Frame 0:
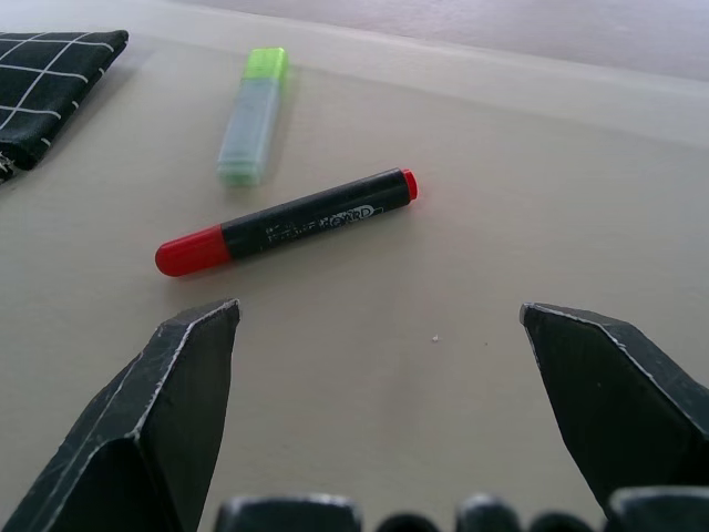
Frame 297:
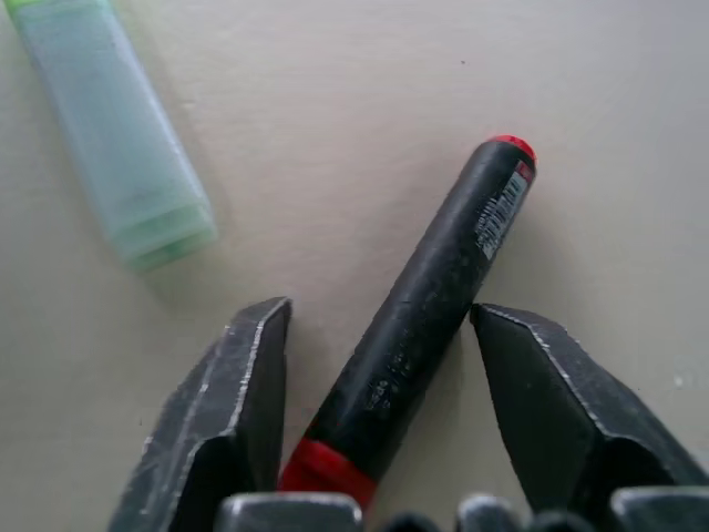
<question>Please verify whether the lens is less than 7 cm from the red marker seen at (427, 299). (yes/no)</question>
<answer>no</answer>
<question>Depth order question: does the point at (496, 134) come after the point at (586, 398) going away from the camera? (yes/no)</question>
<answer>yes</answer>
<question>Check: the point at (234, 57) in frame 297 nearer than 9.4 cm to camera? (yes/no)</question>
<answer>no</answer>
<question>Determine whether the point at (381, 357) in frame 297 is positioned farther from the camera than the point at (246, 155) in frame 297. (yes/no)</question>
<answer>no</answer>
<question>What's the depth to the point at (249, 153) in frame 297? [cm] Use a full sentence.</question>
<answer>The point at (249, 153) in frame 297 sits 11.4 cm from the camera.</answer>
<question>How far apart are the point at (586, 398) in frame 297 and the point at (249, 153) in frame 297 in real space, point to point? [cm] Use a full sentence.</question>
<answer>The 3D distance between the point at (586, 398) in frame 297 and the point at (249, 153) in frame 297 comes to 9.3 cm.</answer>
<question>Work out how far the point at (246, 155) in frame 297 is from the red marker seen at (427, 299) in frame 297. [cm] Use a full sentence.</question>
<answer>The distance from the point at (246, 155) in frame 297 to the red marker seen at (427, 299) in frame 297 is 6.0 cm.</answer>
